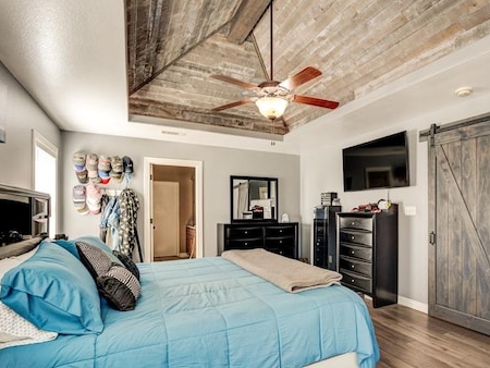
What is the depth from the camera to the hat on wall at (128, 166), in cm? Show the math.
Edges: (127, 156), (129, 177)
Physical size across the line of sight ≈ 33.5 cm
Size in the image = sqrt((129 - 127)^2 + (177 - 156)^2) = 21 px
Focal length ≈ 280 px
Distance = focal length * physical size / size in the image = 280 * 33.5 / 21 = 446.7 cm
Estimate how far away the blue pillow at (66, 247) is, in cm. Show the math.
Edges: (53, 241), (80, 260)
Physical size across the line of sight ≈ 22.9 cm
Size in the image = sqrt((80 - 53)^2 + (260 - 241)^2) = 33 px
Distance = focal length * physical size / size in the image = 280 * 22.9 / 33 = 194.3 cm
